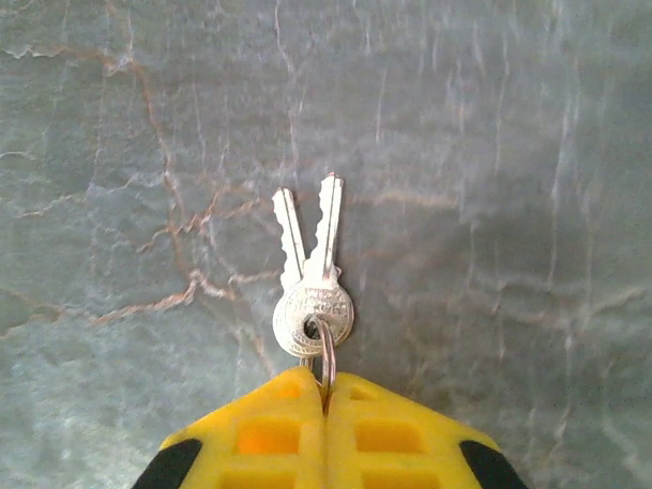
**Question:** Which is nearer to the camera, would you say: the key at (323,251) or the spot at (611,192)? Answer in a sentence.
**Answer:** Of the key at (323,251) and the spot at (611,192), nearest the camera position is the spot at (611,192).

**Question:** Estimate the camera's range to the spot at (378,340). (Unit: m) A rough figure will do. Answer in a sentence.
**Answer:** From the lens, the spot at (378,340) is about 0.09 meters away.

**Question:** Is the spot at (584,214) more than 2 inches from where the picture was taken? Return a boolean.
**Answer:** true

